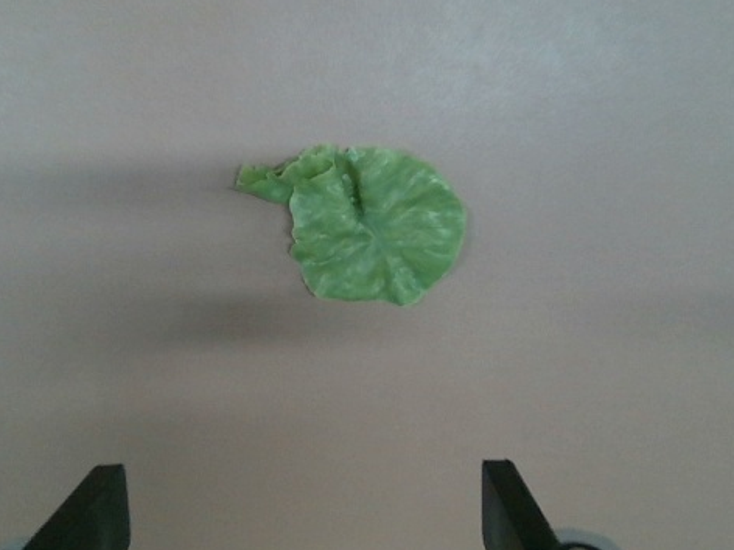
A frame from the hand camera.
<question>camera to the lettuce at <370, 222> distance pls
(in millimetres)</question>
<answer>408 mm</answer>
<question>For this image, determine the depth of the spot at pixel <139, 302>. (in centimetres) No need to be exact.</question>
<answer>43 cm</answer>
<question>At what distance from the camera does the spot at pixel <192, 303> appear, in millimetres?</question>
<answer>426 mm</answer>
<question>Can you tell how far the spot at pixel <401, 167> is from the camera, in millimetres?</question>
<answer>398 mm</answer>
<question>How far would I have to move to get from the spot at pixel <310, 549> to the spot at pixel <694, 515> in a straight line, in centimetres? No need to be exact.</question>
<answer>29 cm</answer>
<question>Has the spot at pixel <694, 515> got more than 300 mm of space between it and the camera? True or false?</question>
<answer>True</answer>
